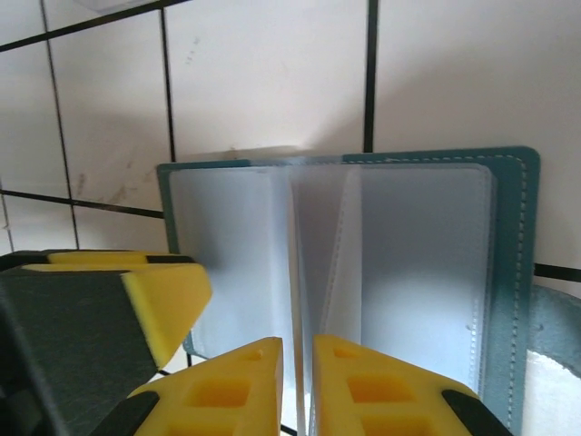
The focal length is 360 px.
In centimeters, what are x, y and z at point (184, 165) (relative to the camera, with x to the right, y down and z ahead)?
(-5.0, -2.7, 17.1)

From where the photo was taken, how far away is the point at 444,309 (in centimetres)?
11.5

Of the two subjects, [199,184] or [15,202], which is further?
[15,202]

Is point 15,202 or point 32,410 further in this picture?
point 15,202

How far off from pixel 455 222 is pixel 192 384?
0.09 metres

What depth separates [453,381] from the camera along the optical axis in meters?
0.07

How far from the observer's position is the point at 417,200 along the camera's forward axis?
113 millimetres

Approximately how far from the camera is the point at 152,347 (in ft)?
0.39

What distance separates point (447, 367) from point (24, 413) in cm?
13.5

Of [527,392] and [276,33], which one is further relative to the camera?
[276,33]

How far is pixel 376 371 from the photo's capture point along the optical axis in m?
0.07

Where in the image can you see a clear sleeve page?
(304, 246)

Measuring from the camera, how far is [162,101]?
0.17 metres

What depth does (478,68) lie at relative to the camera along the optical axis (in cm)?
10.6

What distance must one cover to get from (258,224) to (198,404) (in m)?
0.09

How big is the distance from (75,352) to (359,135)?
11.7cm

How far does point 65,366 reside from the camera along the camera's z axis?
0.11 m

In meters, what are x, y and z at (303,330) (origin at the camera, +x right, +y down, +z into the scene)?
(0.006, 0.045, 0.150)
